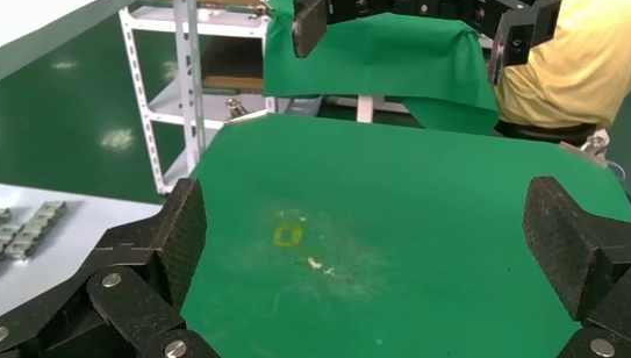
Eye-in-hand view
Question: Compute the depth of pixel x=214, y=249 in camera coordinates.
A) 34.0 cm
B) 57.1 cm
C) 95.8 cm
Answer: B) 57.1 cm

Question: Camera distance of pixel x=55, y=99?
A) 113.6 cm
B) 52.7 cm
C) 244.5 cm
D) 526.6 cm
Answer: C) 244.5 cm

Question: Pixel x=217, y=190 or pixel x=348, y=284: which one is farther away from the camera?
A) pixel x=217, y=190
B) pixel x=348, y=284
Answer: A) pixel x=217, y=190

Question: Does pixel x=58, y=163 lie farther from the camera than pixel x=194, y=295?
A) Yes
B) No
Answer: A) Yes

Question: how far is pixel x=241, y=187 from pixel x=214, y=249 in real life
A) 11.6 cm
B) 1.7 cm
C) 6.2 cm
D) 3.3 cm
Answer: A) 11.6 cm

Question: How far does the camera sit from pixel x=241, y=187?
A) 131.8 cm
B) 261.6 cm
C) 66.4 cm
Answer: C) 66.4 cm

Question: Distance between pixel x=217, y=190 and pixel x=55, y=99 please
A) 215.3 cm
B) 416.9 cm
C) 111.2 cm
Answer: A) 215.3 cm

